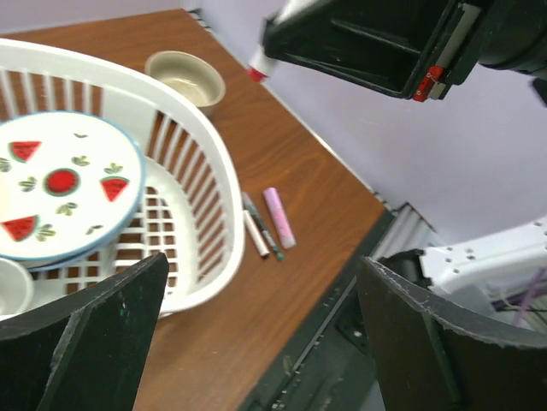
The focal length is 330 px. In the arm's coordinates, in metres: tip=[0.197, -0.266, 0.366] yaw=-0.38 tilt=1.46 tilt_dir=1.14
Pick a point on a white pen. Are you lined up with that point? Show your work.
White pen: pixel (261, 246)
Spot straight below the gripper: (153, 374)
Offset right in the image ≈ 0.134 m
Offset up in the image ≈ 0.205 m
Image right, in the arm's axes = (cos(yaw), sin(yaw)) = (cos(-0.38), sin(-0.38)) = (0.929, -0.371)
Image up, in the arm's axes = (-sin(yaw), cos(yaw)) = (0.371, 0.929)
Move = offset right × image right + offset up × image up = 0.134 × (0.929, -0.371) + 0.205 × (0.371, 0.929) = (0.201, 0.141) m
Target = tip + move = (0.197, -0.266) + (0.201, 0.141) = (0.398, -0.125) m
Length of the move = √(0.201² + 0.141²) = 0.246 m
Lined up (within 0.02 m)? 0.246 ≥ 0.02, so no
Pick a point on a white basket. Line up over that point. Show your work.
White basket: pixel (189, 218)
Spot straight below the gripper: (153, 374)
Offset right in the image ≈ 0.007 m
Offset up in the image ≈ 0.217 m
Image right, in the arm's axes = (cos(yaw), sin(yaw)) = (cos(-0.38), sin(-0.38)) = (0.929, -0.371)
Image up, in the arm's axes = (-sin(yaw), cos(yaw)) = (0.371, 0.929)
Move = offset right × image right + offset up × image up = 0.007 × (0.929, -0.371) + 0.217 × (0.371, 0.929) = (0.087, 0.199) m
Target = tip + move = (0.197, -0.266) + (0.087, 0.199) = (0.284, -0.067) m
Length of the move = √(0.087² + 0.199²) = 0.217 m
Lined up before the move (within 0.02 m)? 0.217 ≥ 0.02, so no
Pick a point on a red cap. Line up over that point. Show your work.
Red cap: pixel (255, 74)
Spot straight below the gripper: (153, 374)
Offset right in the image ≈ -0.016 m, after correcting for the viewing angle (in raw pixels, the point is right of the landing spot)
Offset up in the image ≈ 0.099 m
Image right, in the arm's axes = (cos(yaw), sin(yaw)) = (cos(-0.38), sin(-0.38)) = (0.929, -0.371)
Image up, in the arm's axes = (-sin(yaw), cos(yaw)) = (0.371, 0.929)
Move = offset right × image right + offset up × image up = -0.016 × (0.929, -0.371) + 0.099 × (0.371, 0.929) = (0.022, 0.098) m
Target = tip + move = (0.197, -0.266) + (0.022, 0.098) = (0.219, -0.168) m
Length of the move = √(0.022² + 0.098²) = 0.100 m
Lined up before the move (within 0.02 m)? 0.100 ≥ 0.02, so no
